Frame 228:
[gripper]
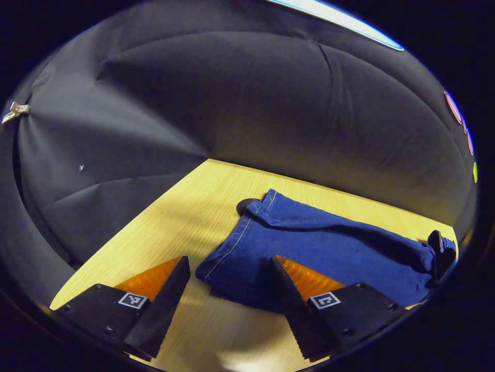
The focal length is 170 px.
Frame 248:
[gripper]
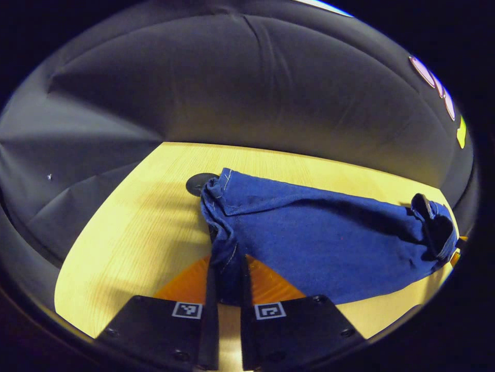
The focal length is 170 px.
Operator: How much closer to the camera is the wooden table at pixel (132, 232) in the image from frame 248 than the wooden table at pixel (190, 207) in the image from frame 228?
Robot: 72 mm
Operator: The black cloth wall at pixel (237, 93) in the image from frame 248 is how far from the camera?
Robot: 206 mm
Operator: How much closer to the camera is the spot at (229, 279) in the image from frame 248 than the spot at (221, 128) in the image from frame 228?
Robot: 150 mm
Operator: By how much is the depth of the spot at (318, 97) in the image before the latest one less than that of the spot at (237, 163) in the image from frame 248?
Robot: 95 mm
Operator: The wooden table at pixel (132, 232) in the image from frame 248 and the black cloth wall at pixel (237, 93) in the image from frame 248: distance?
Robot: 257 mm
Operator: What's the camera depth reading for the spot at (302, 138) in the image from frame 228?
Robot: 254 mm
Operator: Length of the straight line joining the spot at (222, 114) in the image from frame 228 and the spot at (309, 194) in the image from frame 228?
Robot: 230 mm
